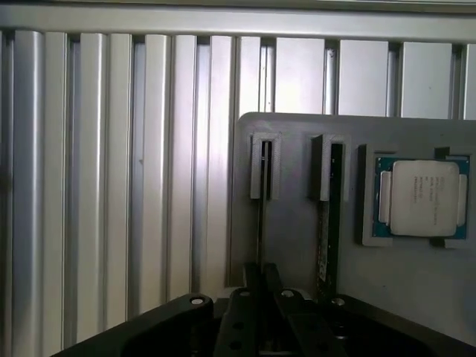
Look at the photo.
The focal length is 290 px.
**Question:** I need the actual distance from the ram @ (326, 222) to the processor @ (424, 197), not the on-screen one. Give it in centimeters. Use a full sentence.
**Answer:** From the ram @ (326, 222) to the processor @ (424, 197) it is 5.6cm.

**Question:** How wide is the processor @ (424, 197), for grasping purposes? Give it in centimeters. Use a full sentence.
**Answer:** The true width of the processor @ (424, 197) is 5.1cm.

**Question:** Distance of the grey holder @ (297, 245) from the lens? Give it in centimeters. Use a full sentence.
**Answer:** From where the picture was taken, the grey holder @ (297, 245) is about 17.4cm away.

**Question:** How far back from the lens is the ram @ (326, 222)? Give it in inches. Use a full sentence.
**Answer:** The ram @ (326, 222) lies at roughly 6.3in from the camera.

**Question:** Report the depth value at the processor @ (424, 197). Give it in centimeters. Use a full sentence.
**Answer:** From the viewpoint of this photo, the processor @ (424, 197) is 16.1cm away.

